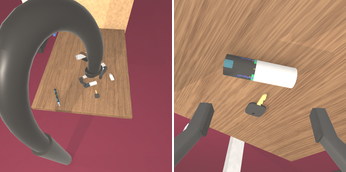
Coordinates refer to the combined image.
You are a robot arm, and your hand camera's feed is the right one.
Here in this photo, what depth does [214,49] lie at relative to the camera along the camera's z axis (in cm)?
14.3

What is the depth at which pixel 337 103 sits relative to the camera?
7.31 inches

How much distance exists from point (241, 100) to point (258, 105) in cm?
2.3

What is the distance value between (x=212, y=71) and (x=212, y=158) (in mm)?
2805

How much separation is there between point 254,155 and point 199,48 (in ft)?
8.14

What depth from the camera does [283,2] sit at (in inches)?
4.40

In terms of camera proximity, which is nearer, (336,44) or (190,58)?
(336,44)

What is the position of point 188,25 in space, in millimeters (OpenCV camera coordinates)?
(-64, -54, 128)

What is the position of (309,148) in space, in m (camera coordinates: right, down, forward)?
(0.094, 0.120, 0.278)

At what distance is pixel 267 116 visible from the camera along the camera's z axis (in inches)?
8.43

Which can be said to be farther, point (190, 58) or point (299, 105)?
point (299, 105)

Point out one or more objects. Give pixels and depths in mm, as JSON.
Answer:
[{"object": "battery", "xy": [259, 71], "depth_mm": 135}, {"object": "key", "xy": [256, 107], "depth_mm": 197}]

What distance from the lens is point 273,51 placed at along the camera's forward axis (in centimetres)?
14.1

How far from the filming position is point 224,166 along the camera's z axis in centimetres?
155.1

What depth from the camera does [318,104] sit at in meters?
0.19

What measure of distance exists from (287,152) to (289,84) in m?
0.21

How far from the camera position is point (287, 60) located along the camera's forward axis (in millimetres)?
147
